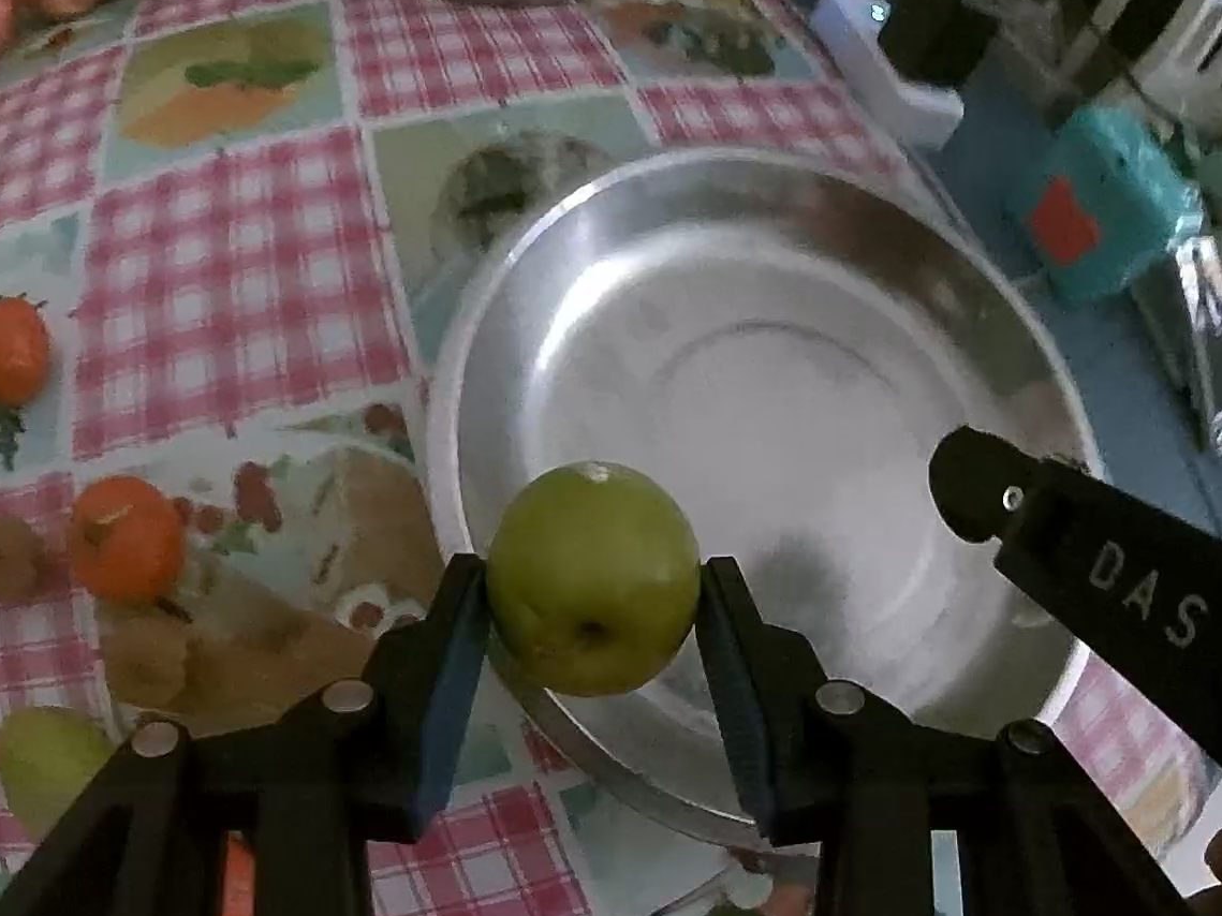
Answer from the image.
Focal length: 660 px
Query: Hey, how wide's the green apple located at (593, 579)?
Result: Roughly 36 mm.
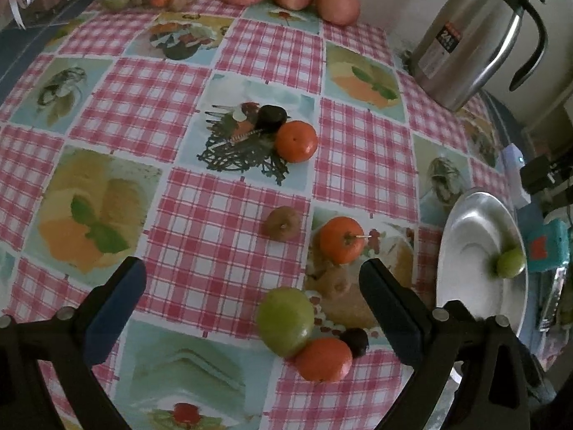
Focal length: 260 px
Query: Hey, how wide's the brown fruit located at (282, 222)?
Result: Roughly 26 mm.
